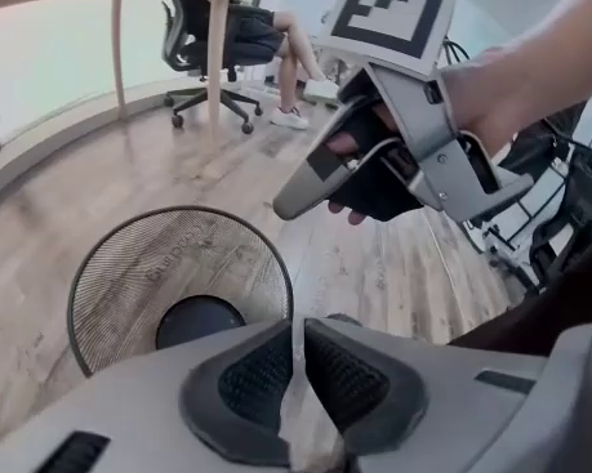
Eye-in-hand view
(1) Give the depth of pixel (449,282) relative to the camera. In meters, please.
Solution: approx. 0.727m
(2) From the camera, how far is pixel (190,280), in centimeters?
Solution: approx. 43.5cm
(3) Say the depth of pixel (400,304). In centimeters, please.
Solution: approx. 57.7cm
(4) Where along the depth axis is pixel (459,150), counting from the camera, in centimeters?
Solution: approx. 8.7cm
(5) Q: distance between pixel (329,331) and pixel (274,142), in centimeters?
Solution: approx. 110.0cm
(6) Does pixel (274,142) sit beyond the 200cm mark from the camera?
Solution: no
